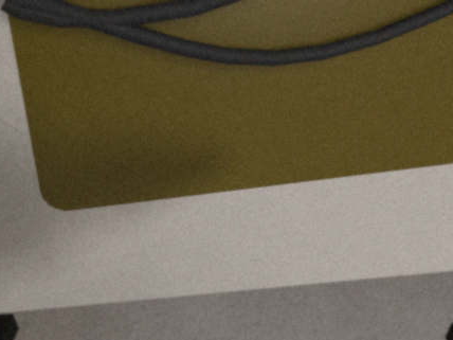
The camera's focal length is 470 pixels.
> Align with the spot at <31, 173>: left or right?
The answer is left.
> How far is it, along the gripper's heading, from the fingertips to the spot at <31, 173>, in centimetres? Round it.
About 5 centimetres along the axis.
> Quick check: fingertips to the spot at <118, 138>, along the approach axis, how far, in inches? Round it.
2 inches.
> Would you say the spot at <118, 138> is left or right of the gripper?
Pretty sure it's left.
